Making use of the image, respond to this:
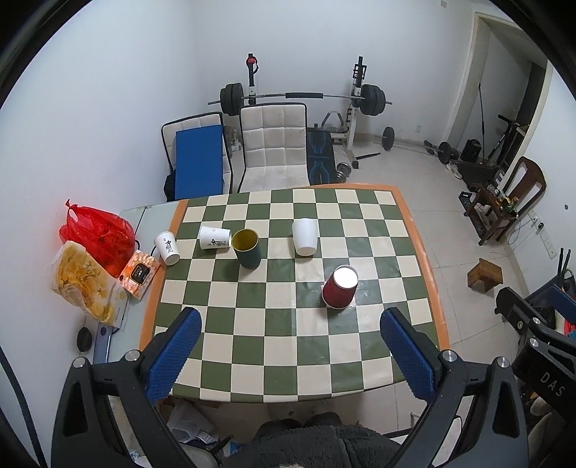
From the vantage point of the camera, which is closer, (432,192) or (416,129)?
(432,192)

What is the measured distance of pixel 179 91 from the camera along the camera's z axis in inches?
46.88

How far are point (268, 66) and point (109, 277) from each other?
2182 millimetres

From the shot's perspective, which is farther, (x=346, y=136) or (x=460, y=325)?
(x=346, y=136)

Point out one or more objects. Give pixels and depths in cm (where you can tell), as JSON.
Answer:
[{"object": "white cup", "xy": [214, 238], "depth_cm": 61.8}, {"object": "dark green cup", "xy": [247, 248]}]

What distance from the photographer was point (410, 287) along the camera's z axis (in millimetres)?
579

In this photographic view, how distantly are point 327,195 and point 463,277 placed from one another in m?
1.450

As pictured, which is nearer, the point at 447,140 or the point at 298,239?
the point at 298,239

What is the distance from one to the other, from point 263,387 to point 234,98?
6.471 feet

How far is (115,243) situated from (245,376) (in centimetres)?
58.0

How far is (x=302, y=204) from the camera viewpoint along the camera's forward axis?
766 mm

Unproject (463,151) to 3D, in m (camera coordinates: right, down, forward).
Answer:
(2.559, -1.376, 2.278)

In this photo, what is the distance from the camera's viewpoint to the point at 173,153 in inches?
46.59

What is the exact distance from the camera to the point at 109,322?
1.473 ft

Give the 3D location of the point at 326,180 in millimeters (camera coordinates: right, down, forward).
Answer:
(302, -518, 1732)

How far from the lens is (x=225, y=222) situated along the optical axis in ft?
2.372

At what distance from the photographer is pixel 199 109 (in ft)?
5.354

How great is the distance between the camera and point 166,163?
3.908ft
